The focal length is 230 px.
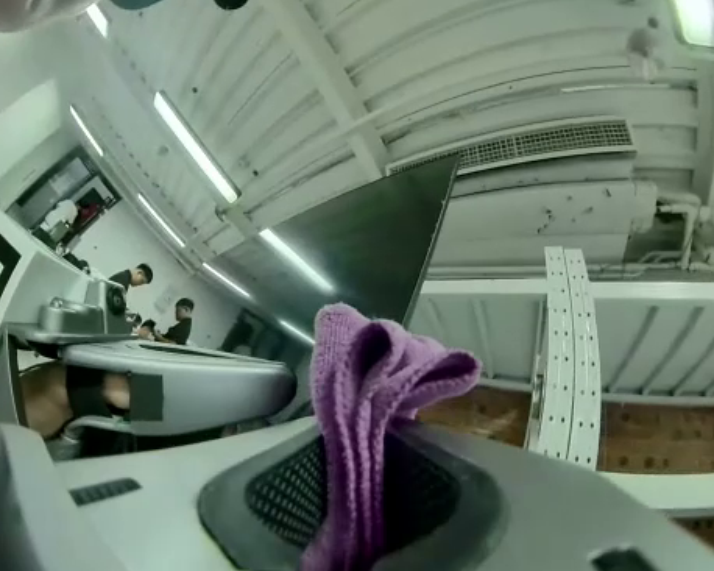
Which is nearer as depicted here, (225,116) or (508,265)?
(508,265)

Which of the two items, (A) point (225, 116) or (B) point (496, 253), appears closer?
(B) point (496, 253)

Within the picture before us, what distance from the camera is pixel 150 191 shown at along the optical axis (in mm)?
3149

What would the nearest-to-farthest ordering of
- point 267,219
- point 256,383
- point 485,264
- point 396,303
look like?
point 256,383 < point 396,303 < point 485,264 < point 267,219

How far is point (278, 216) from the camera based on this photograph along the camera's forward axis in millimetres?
2473

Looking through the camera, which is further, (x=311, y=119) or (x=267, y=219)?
(x=267, y=219)

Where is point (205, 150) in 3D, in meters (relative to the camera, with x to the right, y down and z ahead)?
(-1.243, -1.143, 1.629)

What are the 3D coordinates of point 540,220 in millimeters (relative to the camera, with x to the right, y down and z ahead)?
(900, -335, 986)

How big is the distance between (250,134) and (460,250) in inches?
76.68

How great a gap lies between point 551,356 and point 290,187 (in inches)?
88.08

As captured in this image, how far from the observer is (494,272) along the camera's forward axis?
4.128 feet

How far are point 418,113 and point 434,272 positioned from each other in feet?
3.200

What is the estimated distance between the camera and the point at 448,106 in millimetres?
1087

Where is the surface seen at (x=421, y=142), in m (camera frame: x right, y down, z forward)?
(0.393, -0.876, 1.316)

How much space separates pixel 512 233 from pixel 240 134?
7.400ft

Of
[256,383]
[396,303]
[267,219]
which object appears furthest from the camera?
[267,219]

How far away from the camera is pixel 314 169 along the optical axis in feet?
5.958

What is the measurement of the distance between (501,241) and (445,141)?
661mm

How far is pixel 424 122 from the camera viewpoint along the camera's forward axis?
1215 mm

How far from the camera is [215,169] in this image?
67.43 inches

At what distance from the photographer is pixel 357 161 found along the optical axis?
1.607m

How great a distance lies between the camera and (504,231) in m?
1.131

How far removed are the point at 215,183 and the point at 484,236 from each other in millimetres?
2130
